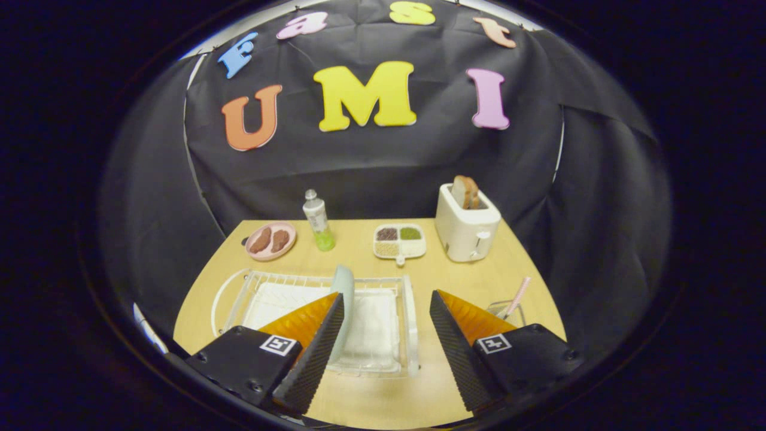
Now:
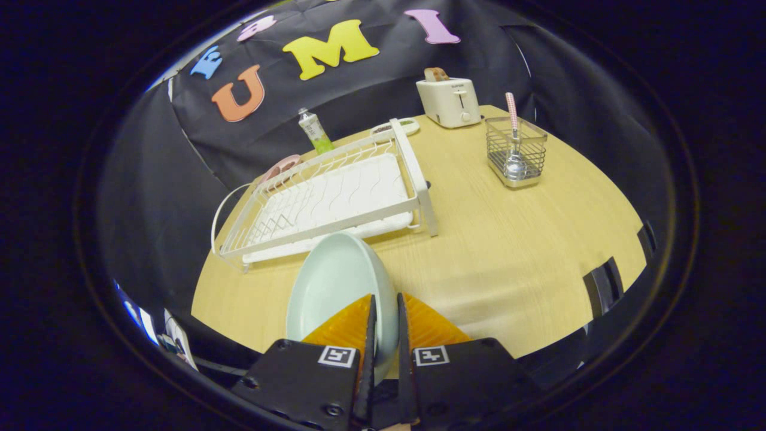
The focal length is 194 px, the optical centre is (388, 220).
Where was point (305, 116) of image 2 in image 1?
[313, 204]
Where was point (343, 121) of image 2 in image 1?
[347, 195]
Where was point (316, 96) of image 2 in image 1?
[329, 158]
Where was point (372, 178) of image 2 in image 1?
[365, 314]
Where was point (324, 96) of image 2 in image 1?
[336, 161]
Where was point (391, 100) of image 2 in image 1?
[404, 188]
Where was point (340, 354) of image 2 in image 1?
on the gripper
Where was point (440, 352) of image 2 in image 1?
on the gripper
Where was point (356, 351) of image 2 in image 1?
on the gripper
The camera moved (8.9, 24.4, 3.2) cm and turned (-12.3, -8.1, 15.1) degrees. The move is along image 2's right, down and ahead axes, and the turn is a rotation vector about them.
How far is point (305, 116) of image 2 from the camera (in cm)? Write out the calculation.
Match in image 1: (313, 204)
Lens distortion: too large to triangulate
Depth ≈ 46.0 cm
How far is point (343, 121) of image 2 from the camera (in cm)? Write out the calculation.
Match in image 1: (347, 195)
Lens distortion: too large to triangulate
Depth ≈ 69.7 cm
